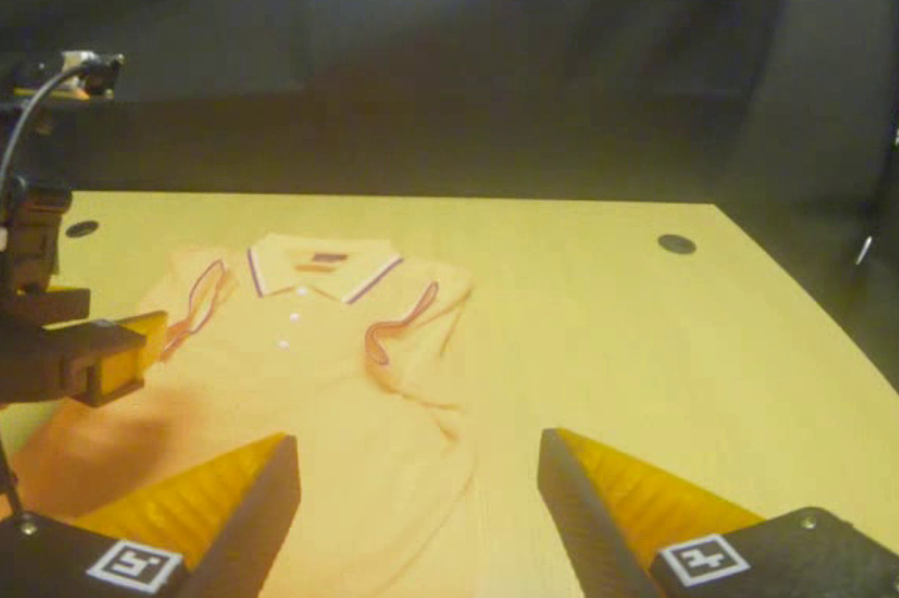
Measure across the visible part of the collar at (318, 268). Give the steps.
True span ~ 15.5 cm
Edges: (250, 264), (386, 272)
Span in pixels = sqrt((386 - 250)**2 + (272 - 264)**2) = 136 px
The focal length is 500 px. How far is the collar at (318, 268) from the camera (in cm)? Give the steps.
Distance from the camera = focal length * true span / span in pixels = 500 * 15.5 / 136 = 57.0 cm
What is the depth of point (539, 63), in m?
0.615
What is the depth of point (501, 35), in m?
0.593
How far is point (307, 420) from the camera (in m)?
0.351
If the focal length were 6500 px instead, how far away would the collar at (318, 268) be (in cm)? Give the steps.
Distance from the camera = focal length * true span / span in pixels = 6500 * 15.5 / 136 = 740.8 cm
